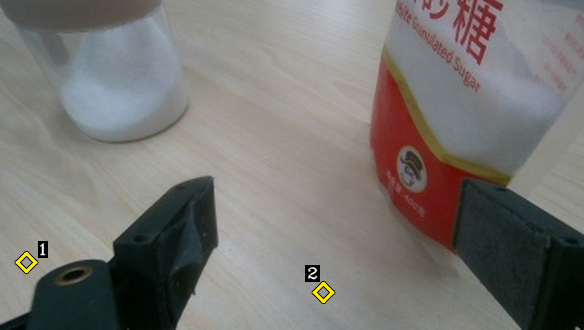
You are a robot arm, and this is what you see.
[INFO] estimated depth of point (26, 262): 170 mm
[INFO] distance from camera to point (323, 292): 153 mm
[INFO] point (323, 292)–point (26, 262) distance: 150 mm
